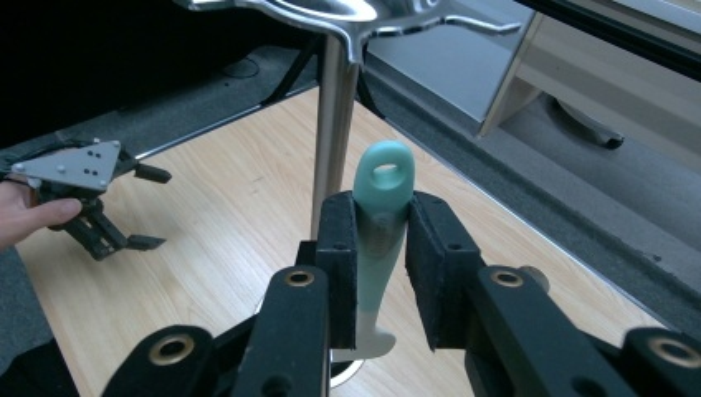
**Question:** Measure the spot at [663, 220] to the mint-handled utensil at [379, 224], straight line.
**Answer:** 73 inches

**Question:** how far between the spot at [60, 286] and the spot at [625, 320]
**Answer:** 29 inches

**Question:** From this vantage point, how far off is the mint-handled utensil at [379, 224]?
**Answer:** 4 inches

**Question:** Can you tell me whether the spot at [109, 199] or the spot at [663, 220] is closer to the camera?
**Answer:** the spot at [109, 199]

